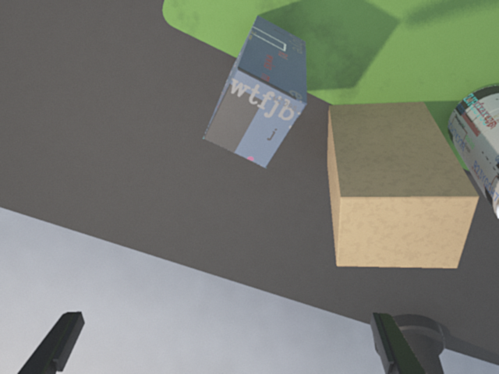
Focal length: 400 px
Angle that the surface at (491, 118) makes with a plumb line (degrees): 0 deg
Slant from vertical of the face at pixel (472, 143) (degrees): 0 deg
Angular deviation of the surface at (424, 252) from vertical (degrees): 90 deg
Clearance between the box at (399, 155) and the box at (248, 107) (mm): 48 mm
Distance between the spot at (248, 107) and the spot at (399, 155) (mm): 121 mm
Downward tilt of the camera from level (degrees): 53 deg
